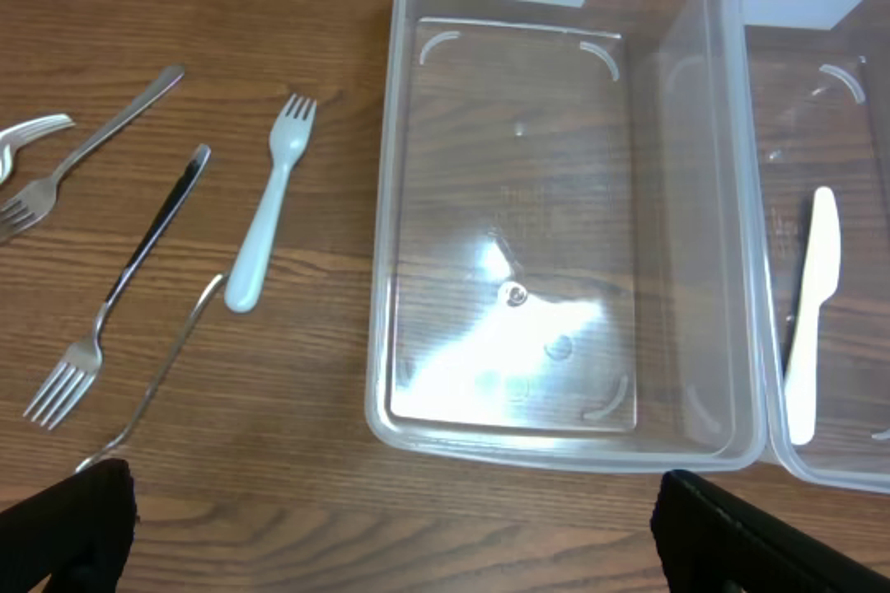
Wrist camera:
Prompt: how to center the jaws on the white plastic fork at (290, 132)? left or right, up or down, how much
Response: left: 2.9 inches, up: 0.5 inches

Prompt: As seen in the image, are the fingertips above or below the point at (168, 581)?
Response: above

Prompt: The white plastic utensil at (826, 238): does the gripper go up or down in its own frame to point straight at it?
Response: down

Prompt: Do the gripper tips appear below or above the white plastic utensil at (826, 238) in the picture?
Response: below

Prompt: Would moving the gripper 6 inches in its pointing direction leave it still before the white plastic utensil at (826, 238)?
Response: yep

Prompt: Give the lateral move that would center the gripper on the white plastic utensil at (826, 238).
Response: right: 11.6 inches

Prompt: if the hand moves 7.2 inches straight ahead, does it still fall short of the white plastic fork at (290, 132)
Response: yep

